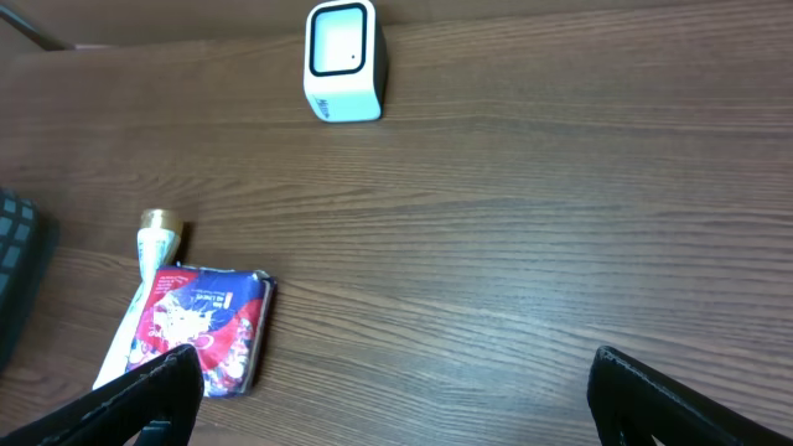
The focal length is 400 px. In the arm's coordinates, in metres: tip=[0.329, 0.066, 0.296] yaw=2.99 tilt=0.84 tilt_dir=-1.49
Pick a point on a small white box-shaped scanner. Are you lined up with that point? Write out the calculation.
Small white box-shaped scanner: pixel (345, 72)
Going straight down, the gripper lands at: (475, 378)
Error right in the picture ~ -0.122 m
Error up in the picture ~ 0.329 m
Picture right, in the arm's axes = (cos(yaw), sin(yaw)) = (cos(2.99), sin(2.99)) = (-0.989, 0.151)
Picture up, in the arm's axes = (-sin(yaw), cos(yaw)) = (-0.151, -0.989)
Move = error right * picture right + error up * picture up = -0.122 * (-0.989, 0.151) + 0.329 * (-0.151, -0.989) = (0.071, -0.344) m
Target = tip + move = (0.329, 0.066) + (0.071, -0.344) = (0.400, -0.278) m
Distance to move = sqrt(0.071**2 + (-0.344)**2) = 0.351 m
Lined up (within 0.02 m)? 0.351 >= 0.02, so no
